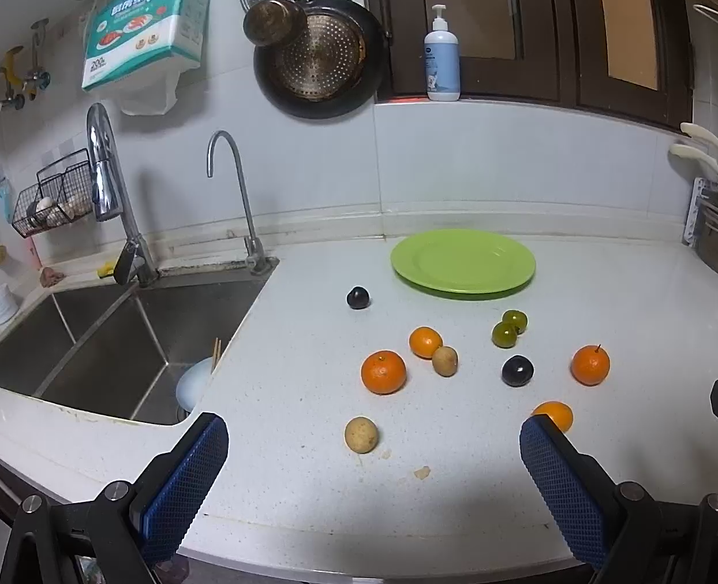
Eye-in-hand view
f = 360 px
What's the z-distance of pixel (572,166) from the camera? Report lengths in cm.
Maybe 55.9 cm.

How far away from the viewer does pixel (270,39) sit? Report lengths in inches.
Its depth is about 17.2 in.

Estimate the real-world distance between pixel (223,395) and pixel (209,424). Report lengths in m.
~0.271 m

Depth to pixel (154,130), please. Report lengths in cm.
58.9 cm, roughly.

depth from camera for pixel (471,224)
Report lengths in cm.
Roughly 63.1 cm.

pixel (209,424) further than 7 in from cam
No.

